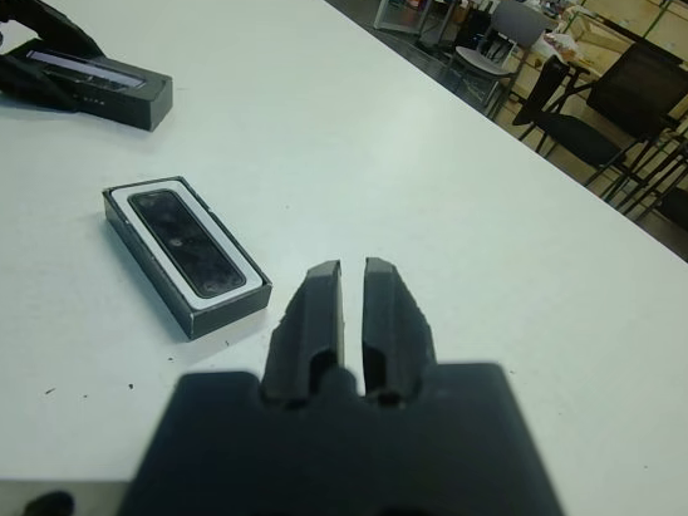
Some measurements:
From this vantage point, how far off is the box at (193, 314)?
18.6 centimeters.
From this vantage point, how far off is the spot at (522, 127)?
291.9 centimeters.
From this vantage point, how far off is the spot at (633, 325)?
34.2 centimeters.
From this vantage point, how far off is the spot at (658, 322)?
36.0 centimeters.
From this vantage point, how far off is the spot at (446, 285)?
29.9 centimeters.
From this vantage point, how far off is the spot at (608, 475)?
21.8 centimeters.
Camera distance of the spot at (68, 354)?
17.4 centimeters.
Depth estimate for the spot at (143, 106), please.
30.6 centimeters.
